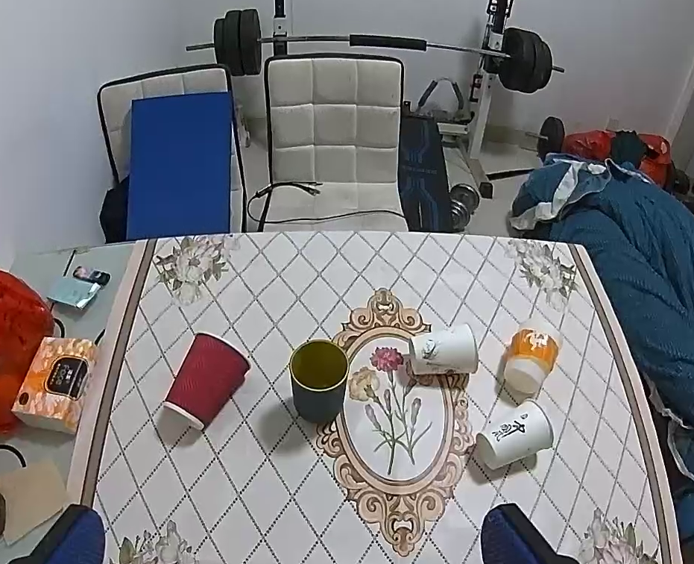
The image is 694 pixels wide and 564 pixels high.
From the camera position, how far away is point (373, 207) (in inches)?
55.04

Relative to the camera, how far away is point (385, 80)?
4.158 ft

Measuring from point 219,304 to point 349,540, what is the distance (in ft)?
1.372

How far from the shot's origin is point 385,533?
1.618 ft

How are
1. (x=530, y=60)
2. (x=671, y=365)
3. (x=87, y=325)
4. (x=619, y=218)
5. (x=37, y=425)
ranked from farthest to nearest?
1. (x=530, y=60)
2. (x=619, y=218)
3. (x=671, y=365)
4. (x=87, y=325)
5. (x=37, y=425)

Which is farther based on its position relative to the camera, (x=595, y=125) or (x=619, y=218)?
(x=595, y=125)

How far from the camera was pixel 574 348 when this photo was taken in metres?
0.708

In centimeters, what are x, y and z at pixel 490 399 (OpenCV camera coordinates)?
(21.2, 16.3, 63.2)

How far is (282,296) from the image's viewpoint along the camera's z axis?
29.03 inches

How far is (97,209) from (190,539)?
1075mm

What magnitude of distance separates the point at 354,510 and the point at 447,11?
7.548 ft

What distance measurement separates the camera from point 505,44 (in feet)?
6.247

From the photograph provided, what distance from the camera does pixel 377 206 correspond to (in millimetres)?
1404

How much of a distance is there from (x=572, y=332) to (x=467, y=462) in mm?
326

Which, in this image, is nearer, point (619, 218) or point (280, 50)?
point (619, 218)

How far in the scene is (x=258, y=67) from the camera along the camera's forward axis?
6.112 ft

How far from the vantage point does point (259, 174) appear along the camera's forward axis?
1.747m

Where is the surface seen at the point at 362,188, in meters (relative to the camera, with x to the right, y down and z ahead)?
(0.054, -0.302, 1.458)

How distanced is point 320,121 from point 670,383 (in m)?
1.322

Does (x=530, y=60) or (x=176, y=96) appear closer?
(x=176, y=96)

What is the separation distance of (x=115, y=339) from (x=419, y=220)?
1.382 meters

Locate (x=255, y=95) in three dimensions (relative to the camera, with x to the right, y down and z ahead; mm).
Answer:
(-427, -954, 2152)

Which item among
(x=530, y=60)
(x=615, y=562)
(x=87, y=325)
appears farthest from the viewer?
(x=530, y=60)
